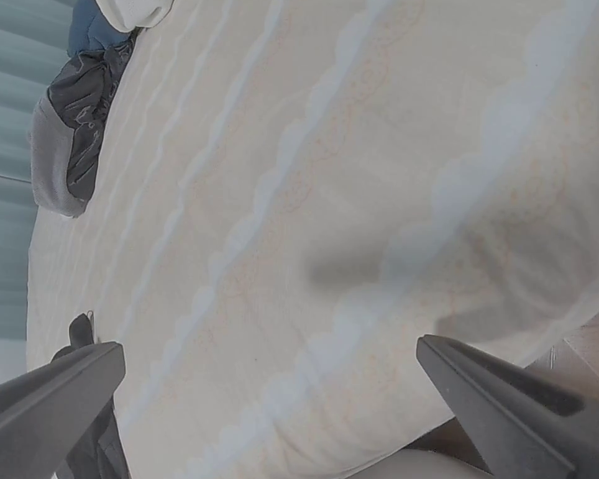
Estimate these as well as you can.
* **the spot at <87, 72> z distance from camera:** 0.401m.
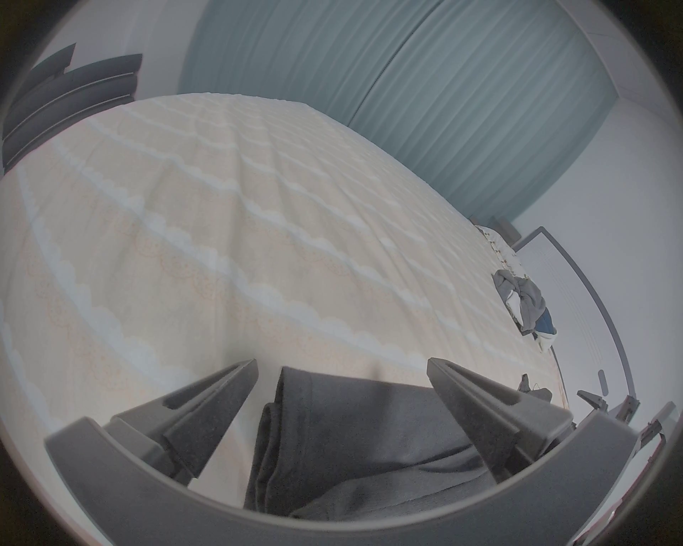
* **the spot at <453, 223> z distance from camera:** 0.678m.
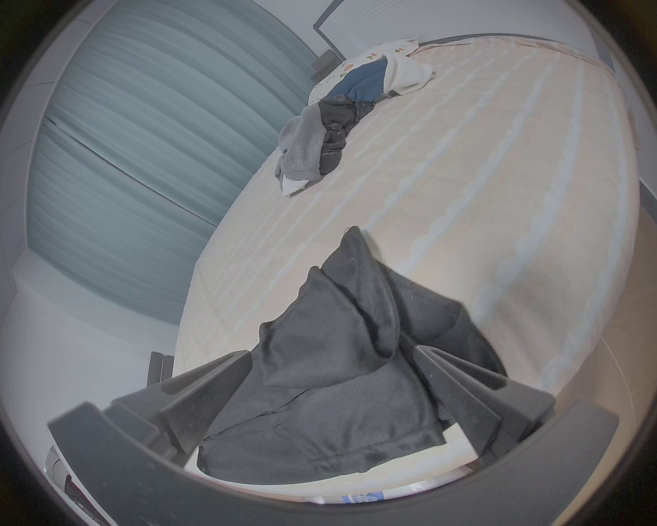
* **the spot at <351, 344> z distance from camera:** 0.149m.
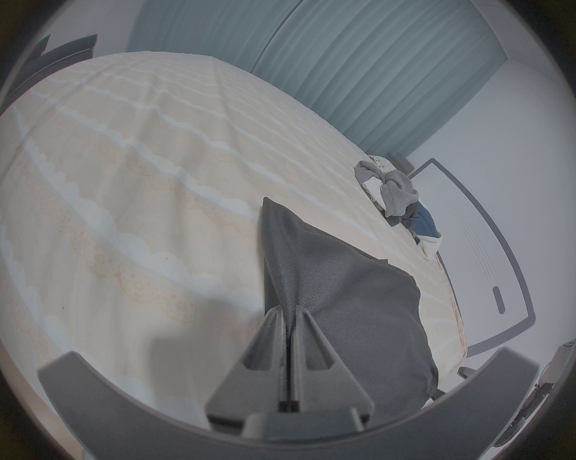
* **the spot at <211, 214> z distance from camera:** 0.120m.
